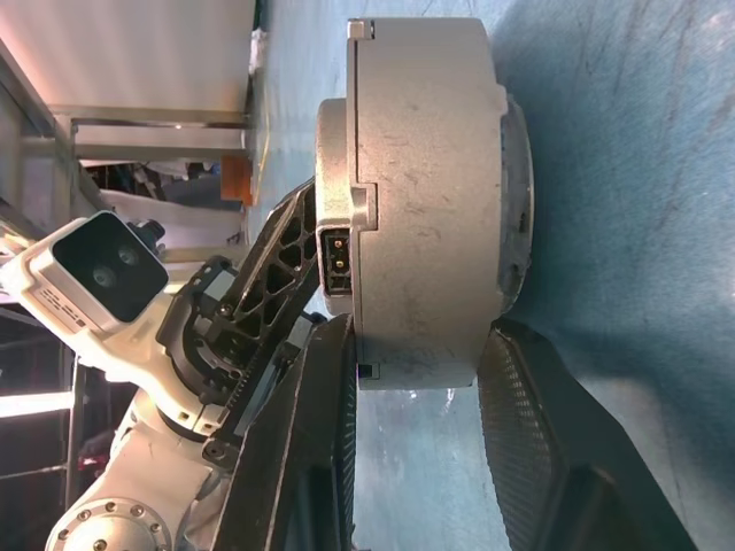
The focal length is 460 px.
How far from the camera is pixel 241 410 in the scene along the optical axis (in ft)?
0.528

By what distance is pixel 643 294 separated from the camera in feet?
0.291

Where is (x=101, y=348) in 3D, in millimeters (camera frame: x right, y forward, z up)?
(-105, 179, -30)

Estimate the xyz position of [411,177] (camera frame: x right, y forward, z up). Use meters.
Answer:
(0.008, 0.079, 0.017)

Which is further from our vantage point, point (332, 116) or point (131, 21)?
point (131, 21)

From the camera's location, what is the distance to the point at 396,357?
3.57 inches

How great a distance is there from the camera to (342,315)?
9.3 cm

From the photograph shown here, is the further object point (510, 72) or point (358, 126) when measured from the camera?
point (510, 72)

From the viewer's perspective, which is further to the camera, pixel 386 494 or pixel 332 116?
pixel 386 494

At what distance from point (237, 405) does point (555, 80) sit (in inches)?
5.55

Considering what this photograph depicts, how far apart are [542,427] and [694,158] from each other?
56 millimetres

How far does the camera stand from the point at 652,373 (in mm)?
88

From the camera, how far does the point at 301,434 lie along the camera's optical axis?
6.4cm

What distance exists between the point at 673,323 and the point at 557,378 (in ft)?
0.102

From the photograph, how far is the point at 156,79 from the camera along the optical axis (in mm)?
884

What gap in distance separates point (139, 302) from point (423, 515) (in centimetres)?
15.6

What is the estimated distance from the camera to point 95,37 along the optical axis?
2.570 ft

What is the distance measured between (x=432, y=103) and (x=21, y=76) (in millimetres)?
965

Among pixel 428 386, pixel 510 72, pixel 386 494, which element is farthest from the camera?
pixel 386 494

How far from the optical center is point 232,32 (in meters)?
0.836

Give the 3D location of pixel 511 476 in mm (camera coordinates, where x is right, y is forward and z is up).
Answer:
(24, 74, -33)

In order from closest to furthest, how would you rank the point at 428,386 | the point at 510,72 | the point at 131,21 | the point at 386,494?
the point at 428,386 < the point at 510,72 < the point at 386,494 < the point at 131,21

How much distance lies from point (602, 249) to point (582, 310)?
0.015 metres
